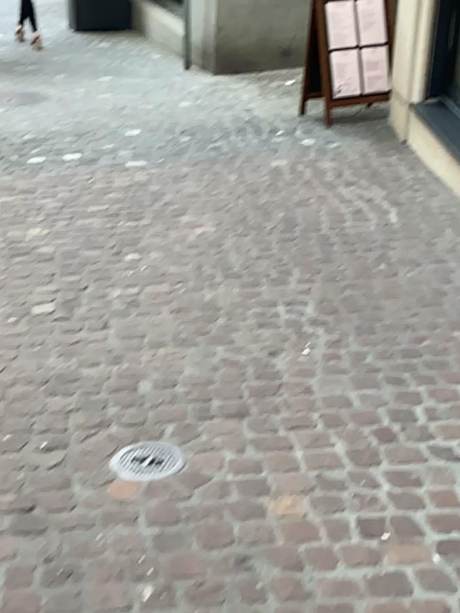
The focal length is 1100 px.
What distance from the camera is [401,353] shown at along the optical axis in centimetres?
374

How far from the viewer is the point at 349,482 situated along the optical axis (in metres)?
2.96

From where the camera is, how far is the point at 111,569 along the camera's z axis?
2.56 meters

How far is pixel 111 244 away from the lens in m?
4.81

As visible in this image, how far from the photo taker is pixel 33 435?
319cm

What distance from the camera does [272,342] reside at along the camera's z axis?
3815 mm

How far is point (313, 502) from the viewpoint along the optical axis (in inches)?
112

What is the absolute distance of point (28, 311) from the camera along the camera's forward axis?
4.08m
